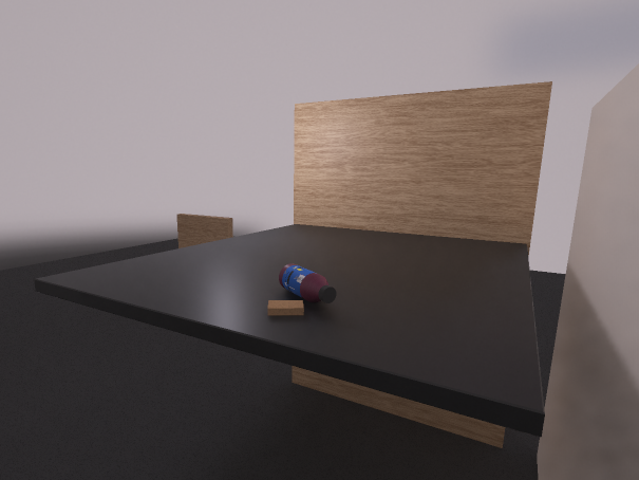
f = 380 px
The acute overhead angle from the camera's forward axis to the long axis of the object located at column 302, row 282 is 33 deg.
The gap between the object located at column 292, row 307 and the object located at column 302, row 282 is 1.2cm.
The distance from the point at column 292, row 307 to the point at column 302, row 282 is 6.7cm.
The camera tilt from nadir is 80 deg.
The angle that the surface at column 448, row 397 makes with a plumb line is 0 deg.
